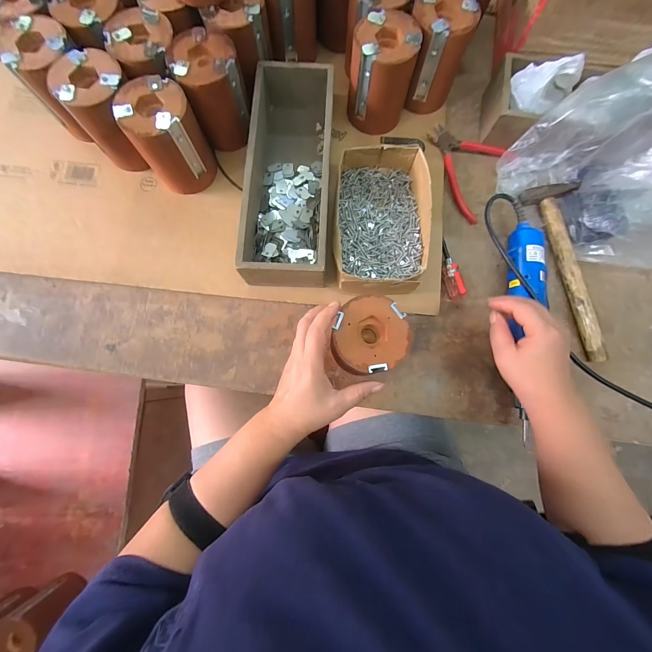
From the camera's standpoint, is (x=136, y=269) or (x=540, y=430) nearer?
(x=540, y=430)

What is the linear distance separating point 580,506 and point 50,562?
0.825 m

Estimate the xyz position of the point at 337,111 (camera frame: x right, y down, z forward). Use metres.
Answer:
(0.017, -0.315, 0.436)

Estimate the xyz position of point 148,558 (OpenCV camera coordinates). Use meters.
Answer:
(-0.135, 0.176, 0.225)

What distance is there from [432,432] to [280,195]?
39.7 centimetres

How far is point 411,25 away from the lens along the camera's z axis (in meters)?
0.346

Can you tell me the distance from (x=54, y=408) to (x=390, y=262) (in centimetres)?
71.3

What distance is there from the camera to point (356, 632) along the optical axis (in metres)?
0.125

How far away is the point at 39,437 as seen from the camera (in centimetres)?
59.3

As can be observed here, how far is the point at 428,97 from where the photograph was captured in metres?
0.416

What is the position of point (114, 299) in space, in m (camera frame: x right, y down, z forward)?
(-0.284, -0.035, 0.398)

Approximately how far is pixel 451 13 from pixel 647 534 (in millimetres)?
568

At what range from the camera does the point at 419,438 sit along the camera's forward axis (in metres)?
0.414

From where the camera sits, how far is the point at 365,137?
1.420 feet

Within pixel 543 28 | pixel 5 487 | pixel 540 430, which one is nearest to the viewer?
pixel 540 430

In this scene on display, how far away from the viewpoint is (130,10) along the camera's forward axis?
35.3 cm

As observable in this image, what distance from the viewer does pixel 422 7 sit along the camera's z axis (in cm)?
35.2

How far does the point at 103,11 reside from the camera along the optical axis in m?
0.348

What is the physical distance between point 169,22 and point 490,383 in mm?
584

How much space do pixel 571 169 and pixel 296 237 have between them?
15.85 inches

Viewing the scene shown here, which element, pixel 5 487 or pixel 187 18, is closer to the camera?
pixel 187 18

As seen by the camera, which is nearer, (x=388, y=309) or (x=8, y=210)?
(x=388, y=309)

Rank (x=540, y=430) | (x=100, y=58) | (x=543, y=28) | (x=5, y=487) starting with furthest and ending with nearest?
(x=5, y=487) > (x=543, y=28) > (x=100, y=58) > (x=540, y=430)
